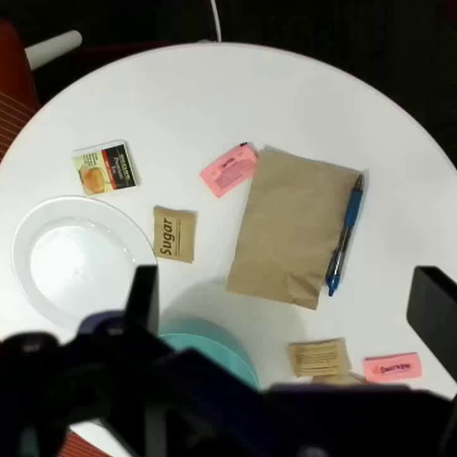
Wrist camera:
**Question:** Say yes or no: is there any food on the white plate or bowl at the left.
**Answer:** No, it's empty

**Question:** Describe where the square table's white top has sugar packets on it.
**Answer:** The white table is round, not square, and the packets are scattered across its top.

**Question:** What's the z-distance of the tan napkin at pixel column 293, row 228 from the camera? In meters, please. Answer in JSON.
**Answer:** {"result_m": 0.491}

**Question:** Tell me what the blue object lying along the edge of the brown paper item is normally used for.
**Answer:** Writing

